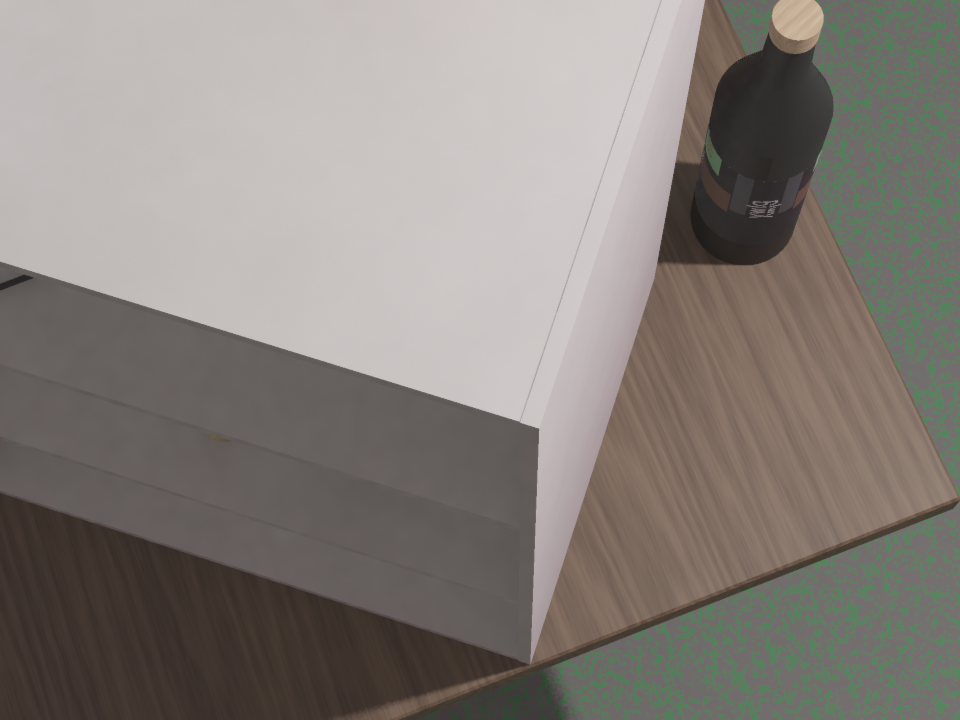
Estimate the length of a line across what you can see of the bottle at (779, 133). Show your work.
Real span ≈ 7.3 cm
Edges: (710, 118), (823, 143)
Span in pixels = √((823 − 710)² + (143 − 118)²) = 116 px
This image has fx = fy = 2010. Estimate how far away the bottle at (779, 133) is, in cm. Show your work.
Distance from the camera = focal length × real span / span in pixels = 2010 × 7.3 / 116 = 126.5 cm
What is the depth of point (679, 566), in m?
1.377
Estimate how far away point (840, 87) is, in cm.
220.4
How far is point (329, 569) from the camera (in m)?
1.372
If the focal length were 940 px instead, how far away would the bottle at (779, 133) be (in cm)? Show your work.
Distance from the camera = focal length × real span / span in pixels = 940 × 7.3 / 116 = 59.2 cm
